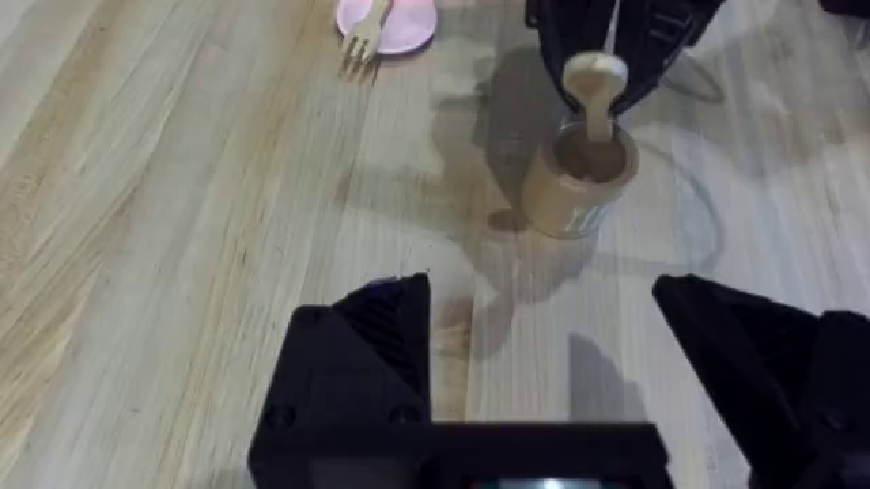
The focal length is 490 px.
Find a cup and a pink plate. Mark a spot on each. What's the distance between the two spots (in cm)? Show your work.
Cup: at (560, 175), depth ≈ 28.3 cm
Pink plate: at (412, 19), depth ≈ 40.0 cm
Difference across the image ≈ 16.9 cm
Depth difference = 40.0 - 28.3 = 11.7 cm
Straight-line distance = √(difference across the image² + depth difference²) = √(16.9² + 11.7²) = 20.6 cm
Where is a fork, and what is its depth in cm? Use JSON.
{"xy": [360, 41], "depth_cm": 37.3}
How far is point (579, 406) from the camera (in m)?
0.284
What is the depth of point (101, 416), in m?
0.267
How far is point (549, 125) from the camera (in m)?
0.371
